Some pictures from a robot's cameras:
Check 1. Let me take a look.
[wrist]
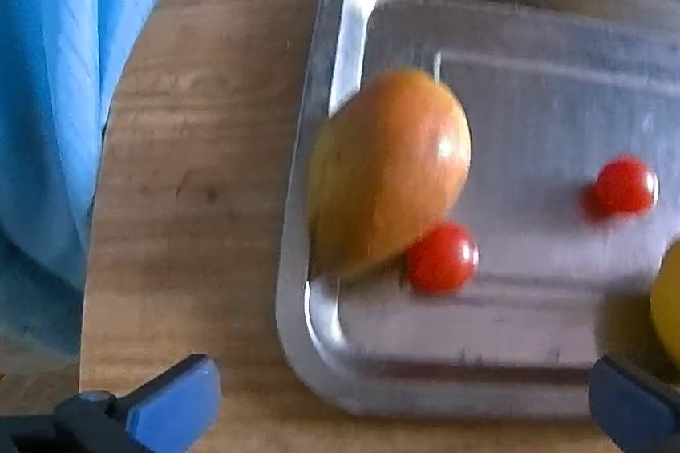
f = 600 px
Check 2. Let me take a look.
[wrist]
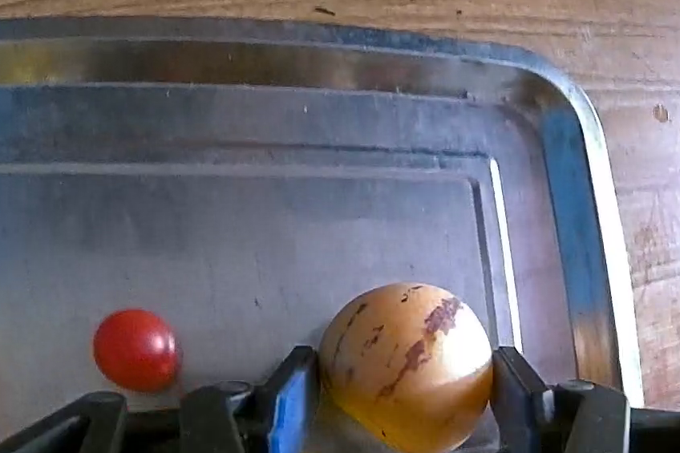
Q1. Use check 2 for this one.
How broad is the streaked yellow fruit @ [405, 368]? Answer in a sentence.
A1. It measures about 0.044 m.

